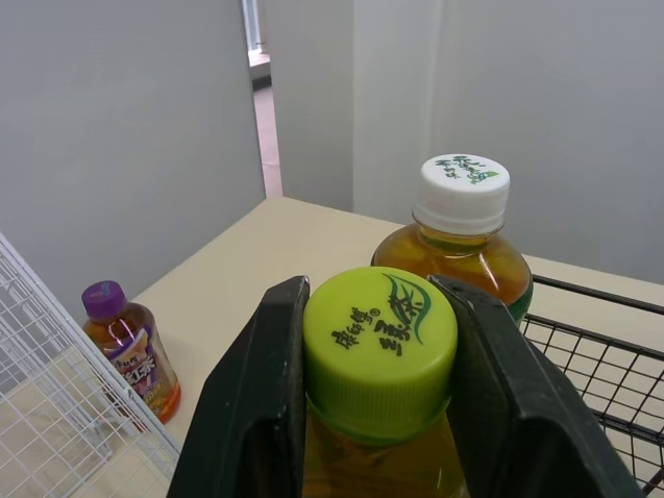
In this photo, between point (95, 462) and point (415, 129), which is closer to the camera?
point (95, 462)

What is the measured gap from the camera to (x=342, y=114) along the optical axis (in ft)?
2.426

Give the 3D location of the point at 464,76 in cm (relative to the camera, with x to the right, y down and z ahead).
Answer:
(26.5, -34.4, 80.9)

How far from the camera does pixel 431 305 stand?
0.260 feet

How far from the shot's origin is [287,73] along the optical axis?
2.500ft

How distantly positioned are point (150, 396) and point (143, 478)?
0.217ft

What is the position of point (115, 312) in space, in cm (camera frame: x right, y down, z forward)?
(-17.2, 5.0, 32.2)

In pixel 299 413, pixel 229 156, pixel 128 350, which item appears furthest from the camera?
pixel 229 156

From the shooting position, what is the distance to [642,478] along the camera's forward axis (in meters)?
0.313

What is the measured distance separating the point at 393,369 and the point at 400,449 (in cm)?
2.6

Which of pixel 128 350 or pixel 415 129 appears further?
pixel 415 129

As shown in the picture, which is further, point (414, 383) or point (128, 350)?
point (128, 350)

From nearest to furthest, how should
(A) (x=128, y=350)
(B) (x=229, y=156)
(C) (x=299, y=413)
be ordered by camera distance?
1. (C) (x=299, y=413)
2. (A) (x=128, y=350)
3. (B) (x=229, y=156)

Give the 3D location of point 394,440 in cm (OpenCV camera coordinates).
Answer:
(1.2, 3.5, 7.4)

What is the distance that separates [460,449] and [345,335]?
30 mm

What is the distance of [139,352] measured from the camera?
332mm

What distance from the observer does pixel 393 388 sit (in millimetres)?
68

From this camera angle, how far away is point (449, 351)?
72 millimetres

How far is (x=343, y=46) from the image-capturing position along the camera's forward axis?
67.9cm

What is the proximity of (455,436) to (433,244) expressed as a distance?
0.062 metres

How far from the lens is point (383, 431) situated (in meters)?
0.073

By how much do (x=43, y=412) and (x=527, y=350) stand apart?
466mm

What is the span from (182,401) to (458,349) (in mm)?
404
